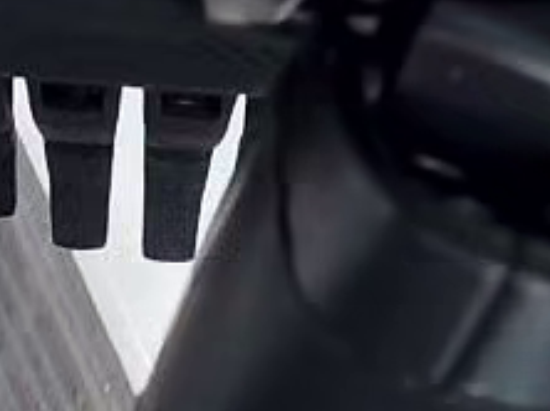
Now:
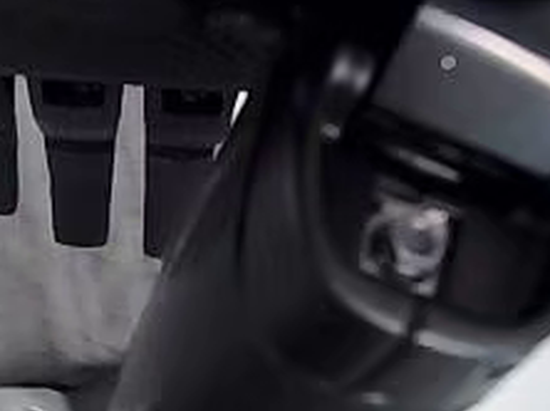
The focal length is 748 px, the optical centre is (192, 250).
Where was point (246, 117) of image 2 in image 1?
on the gripper
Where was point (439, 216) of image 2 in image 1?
moved
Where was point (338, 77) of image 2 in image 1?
moved
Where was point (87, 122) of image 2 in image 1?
on the gripper
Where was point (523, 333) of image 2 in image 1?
on the gripper
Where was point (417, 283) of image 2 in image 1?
moved
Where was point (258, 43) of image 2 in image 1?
on the gripper
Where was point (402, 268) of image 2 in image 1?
moved
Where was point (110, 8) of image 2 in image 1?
on the gripper
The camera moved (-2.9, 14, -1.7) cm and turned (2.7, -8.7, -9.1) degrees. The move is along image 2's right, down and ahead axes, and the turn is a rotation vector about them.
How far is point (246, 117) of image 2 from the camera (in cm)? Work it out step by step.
In image 1: it moves with the camera, so can't triangulate
Depth ≈ 6.3 cm
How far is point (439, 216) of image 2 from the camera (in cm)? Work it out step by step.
In image 1: it moved, so can't triangulate
Depth ≈ 5.5 cm
